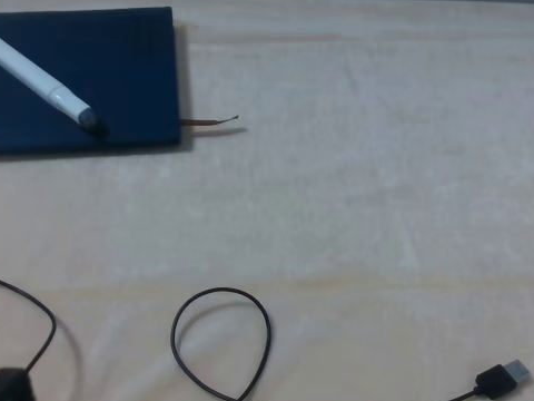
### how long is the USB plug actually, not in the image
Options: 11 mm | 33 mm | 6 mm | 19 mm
33 mm

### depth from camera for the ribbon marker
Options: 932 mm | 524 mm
524 mm

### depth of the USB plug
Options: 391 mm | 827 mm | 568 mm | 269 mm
391 mm

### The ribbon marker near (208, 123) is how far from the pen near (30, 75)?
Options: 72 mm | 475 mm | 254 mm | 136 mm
136 mm

